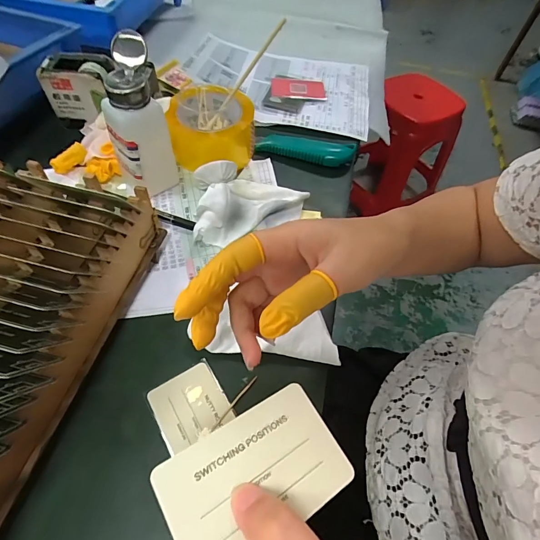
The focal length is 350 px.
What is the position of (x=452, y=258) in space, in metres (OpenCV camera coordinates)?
(0.183, -0.012, 0.351)

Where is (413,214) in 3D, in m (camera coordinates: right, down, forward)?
(0.109, -0.042, 0.264)

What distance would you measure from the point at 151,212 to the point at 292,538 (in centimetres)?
28.9

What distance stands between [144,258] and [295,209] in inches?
7.16

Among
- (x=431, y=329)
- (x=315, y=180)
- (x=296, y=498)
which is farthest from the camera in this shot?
(x=431, y=329)

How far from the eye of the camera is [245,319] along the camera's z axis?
0.23 m

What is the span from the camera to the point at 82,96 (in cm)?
43.4

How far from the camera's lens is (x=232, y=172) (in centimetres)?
40.9

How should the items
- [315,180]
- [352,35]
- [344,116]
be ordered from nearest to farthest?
[315,180], [344,116], [352,35]

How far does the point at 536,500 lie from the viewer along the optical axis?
19.4cm

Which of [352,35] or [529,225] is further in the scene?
[352,35]

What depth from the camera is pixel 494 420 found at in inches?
9.38

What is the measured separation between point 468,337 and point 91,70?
1.864 ft

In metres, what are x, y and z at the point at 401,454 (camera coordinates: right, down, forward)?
(0.131, 0.184, 0.347)

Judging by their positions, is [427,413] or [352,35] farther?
[352,35]

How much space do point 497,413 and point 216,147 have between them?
37.8 centimetres

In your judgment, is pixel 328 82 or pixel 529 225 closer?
pixel 529 225

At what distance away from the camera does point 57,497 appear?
0.25 m

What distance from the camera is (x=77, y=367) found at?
0.28 meters

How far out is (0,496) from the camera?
228mm

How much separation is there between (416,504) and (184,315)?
0.941 ft

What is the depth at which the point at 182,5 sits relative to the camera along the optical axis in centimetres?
70.5

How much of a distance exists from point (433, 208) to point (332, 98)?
0.35 m
